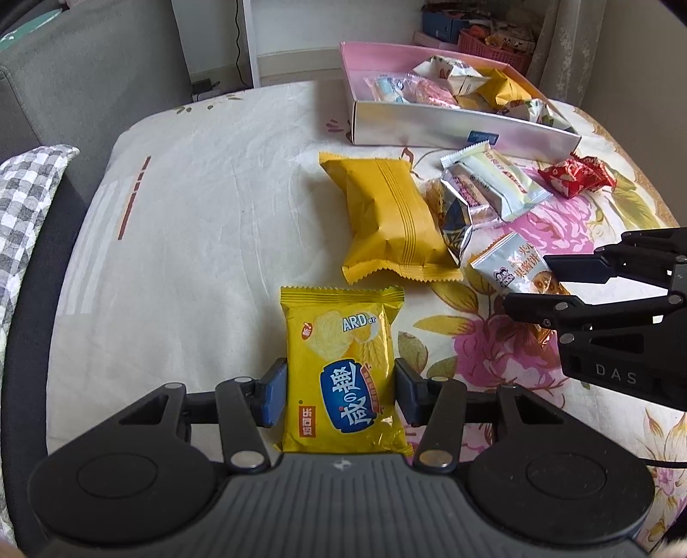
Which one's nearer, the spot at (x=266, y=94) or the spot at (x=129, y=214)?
The spot at (x=129, y=214).
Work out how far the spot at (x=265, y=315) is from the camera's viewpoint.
~18.9 cm.
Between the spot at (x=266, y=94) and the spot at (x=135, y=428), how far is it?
~37.3 cm.
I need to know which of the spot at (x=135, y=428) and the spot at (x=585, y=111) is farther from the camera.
The spot at (x=585, y=111).
